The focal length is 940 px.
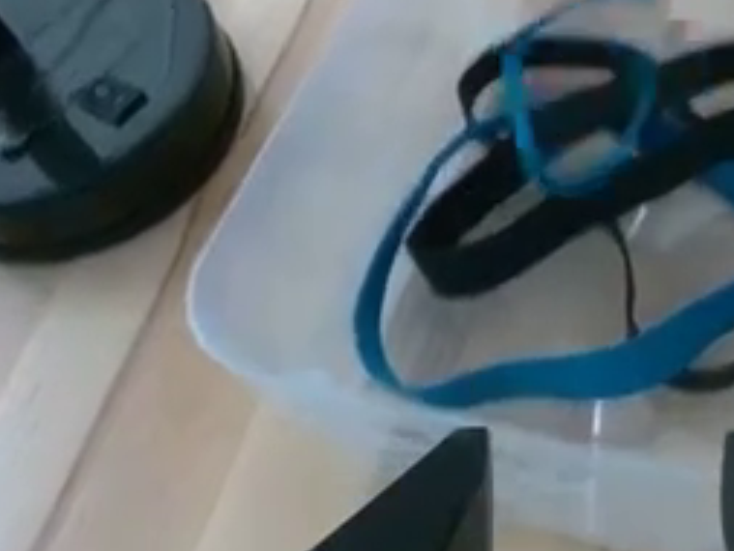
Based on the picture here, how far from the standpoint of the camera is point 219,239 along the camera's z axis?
333 millimetres

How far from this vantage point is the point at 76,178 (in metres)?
0.32

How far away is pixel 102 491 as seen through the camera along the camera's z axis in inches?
11.45

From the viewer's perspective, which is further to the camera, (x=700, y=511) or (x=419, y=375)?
(x=419, y=375)

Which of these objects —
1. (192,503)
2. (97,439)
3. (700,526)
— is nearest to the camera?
(700,526)

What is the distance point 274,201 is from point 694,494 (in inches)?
6.87

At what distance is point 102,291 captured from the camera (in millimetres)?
334

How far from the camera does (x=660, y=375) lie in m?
0.23

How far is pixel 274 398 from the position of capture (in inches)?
11.42

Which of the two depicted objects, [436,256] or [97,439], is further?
[97,439]

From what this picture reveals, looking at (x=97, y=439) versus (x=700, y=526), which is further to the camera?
(x=97, y=439)

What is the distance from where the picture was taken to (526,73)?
330 millimetres

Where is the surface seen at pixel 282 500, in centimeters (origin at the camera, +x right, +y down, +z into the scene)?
(-2.3, 6.4, 27.2)

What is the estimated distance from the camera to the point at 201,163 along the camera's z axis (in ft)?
1.13

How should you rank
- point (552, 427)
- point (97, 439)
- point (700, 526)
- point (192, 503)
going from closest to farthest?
point (700, 526)
point (552, 427)
point (192, 503)
point (97, 439)

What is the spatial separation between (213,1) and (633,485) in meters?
0.27

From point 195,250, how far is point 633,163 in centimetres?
15.2

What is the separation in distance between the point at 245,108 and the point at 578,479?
0.639 ft

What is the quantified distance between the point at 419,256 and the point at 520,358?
0.04 meters

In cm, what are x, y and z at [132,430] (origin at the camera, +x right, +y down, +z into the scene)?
(-7.0, 4.8, 30.0)

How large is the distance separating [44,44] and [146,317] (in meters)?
0.11

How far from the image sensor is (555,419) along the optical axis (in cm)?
26.0

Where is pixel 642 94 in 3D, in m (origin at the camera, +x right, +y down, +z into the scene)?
(0.085, -0.056, 0.280)
